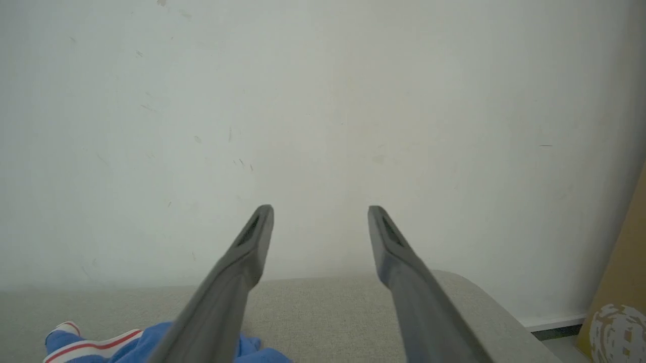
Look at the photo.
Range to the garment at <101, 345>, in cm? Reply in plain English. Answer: Seen from the camera, the garment at <101, 345> lies at a depth of 25.3 cm.
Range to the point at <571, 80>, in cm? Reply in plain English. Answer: Seen from the camera, the point at <571, 80> lies at a depth of 48.3 cm.
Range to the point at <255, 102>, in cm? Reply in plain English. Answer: Seen from the camera, the point at <255, 102> lies at a depth of 46.9 cm.
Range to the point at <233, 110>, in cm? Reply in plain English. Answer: Seen from the camera, the point at <233, 110> lies at a depth of 47.1 cm.
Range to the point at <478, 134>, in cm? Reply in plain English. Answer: Seen from the camera, the point at <478, 134> lies at a depth of 50.5 cm.
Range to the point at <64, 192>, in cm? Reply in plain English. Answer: Seen from the camera, the point at <64, 192> lies at a depth of 50.4 cm.
